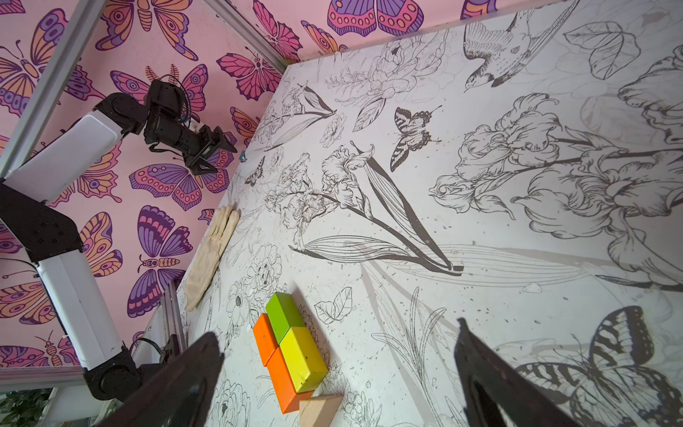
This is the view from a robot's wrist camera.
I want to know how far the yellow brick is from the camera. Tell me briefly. 10.6 in, roughly.
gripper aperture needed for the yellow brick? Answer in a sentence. It's about 1.6 in across.
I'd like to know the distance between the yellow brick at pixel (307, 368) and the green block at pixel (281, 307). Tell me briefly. Around 3.4 in.
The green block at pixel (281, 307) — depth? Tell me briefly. Depth: 13.1 in.
